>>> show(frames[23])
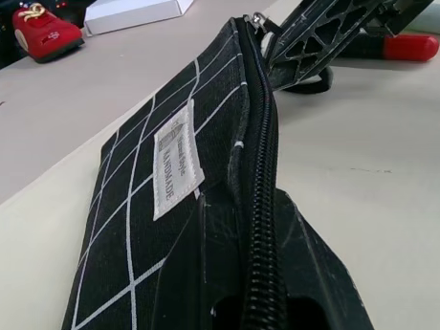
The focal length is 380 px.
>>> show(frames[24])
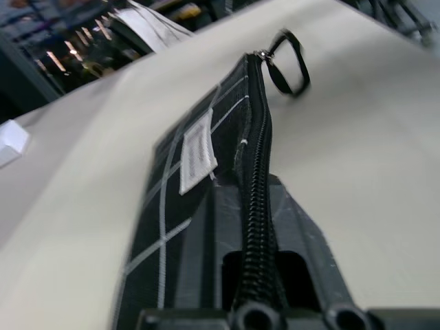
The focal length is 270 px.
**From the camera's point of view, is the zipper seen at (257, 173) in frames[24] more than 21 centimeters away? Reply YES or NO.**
NO

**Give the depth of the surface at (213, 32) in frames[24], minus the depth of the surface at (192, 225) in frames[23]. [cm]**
46.5 centimeters

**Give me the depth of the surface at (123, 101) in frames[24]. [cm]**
44.9 centimeters

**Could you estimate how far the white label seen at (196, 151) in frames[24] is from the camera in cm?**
16.3 centimeters

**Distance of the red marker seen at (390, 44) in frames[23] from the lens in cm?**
28.8 centimeters

